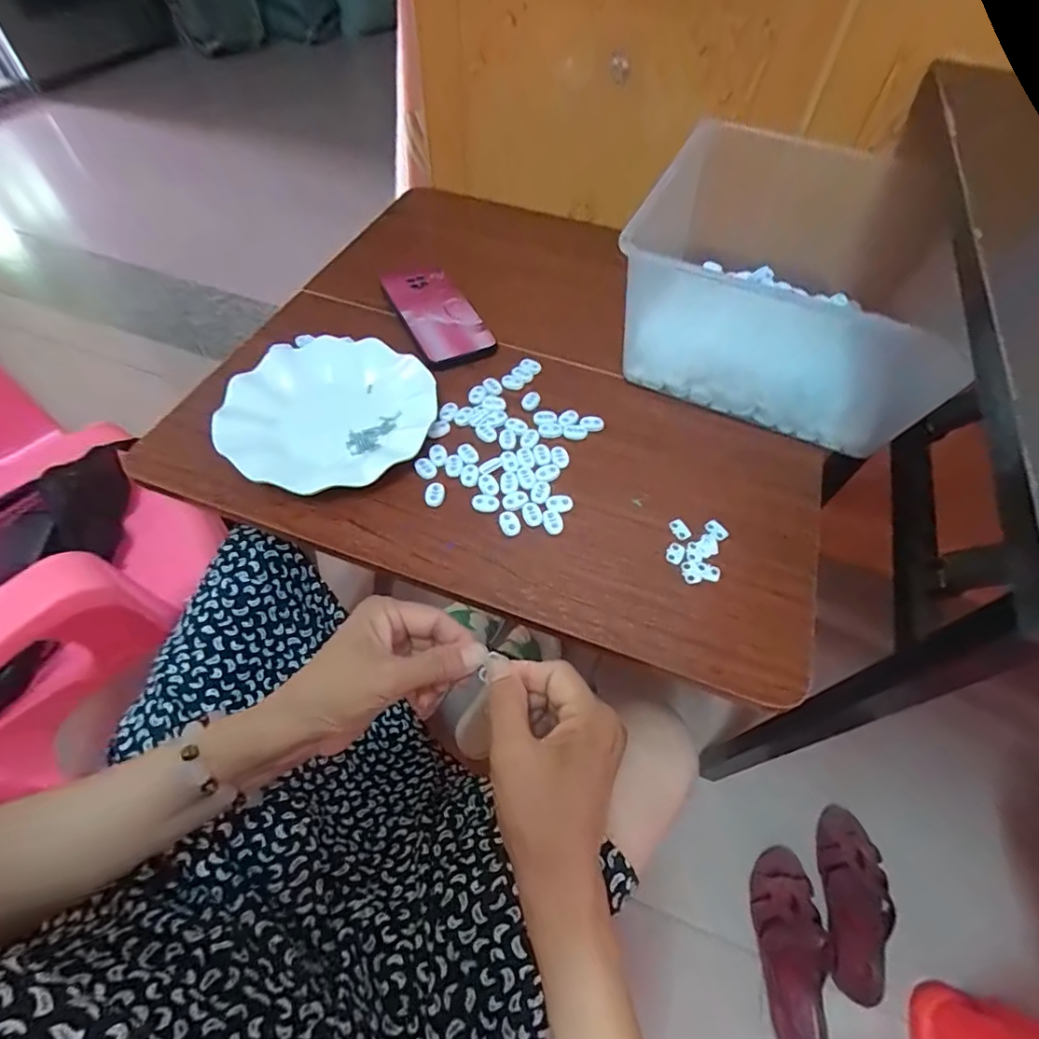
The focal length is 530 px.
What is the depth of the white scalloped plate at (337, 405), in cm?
47.4
